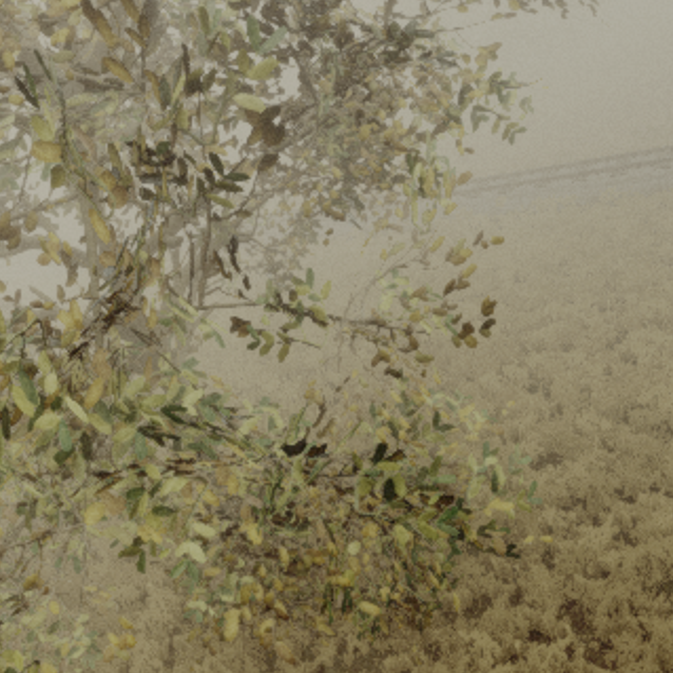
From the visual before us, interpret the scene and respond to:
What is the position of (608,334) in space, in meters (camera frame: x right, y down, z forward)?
(5.51, 0.04, 15.06)

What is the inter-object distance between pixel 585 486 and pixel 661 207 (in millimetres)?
14363

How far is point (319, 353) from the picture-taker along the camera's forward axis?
1726cm

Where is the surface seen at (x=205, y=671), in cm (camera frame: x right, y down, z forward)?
(-177, 446, 850)

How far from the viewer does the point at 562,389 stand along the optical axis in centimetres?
1351

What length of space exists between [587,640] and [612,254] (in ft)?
41.3

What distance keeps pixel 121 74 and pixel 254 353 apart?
51.1 ft

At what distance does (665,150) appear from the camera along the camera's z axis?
25677 mm

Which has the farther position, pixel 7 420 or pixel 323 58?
pixel 323 58

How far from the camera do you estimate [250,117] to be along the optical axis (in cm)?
525

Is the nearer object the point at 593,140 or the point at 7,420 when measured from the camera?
the point at 7,420

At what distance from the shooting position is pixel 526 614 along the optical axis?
897cm

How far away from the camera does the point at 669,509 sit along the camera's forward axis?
1018cm

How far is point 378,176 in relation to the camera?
897cm

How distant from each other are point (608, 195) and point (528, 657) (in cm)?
1869

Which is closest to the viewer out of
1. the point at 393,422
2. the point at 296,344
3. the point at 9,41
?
the point at 9,41

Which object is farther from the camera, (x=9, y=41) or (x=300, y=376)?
(x=300, y=376)

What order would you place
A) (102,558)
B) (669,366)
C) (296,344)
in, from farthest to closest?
(296,344) > (669,366) > (102,558)

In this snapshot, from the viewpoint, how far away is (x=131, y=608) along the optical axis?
34.6 feet

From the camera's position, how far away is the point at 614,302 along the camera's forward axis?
17.1 metres

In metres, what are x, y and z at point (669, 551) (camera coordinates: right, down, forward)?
(4.12, 2.77, 9.05)

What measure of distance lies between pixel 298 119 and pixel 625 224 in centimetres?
1690
